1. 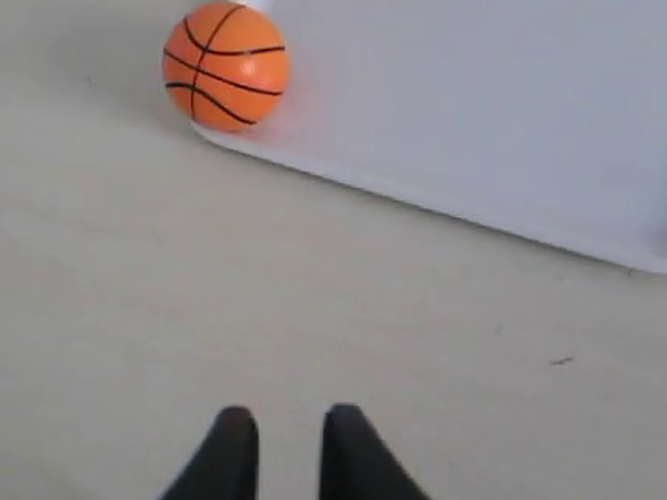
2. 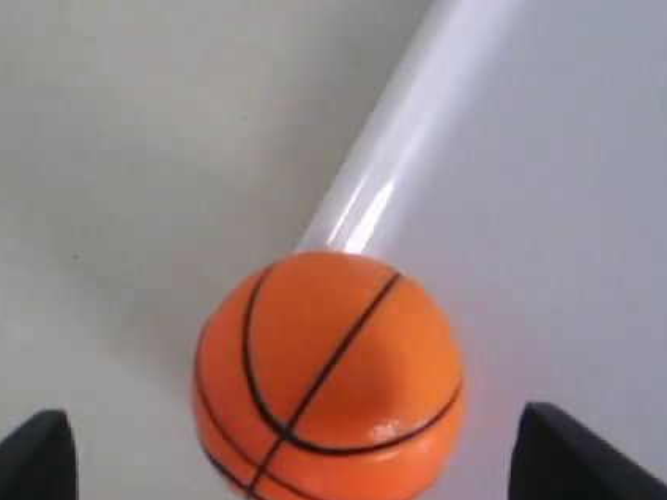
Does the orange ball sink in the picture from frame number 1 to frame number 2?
yes
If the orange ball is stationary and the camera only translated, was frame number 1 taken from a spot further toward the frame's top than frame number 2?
no
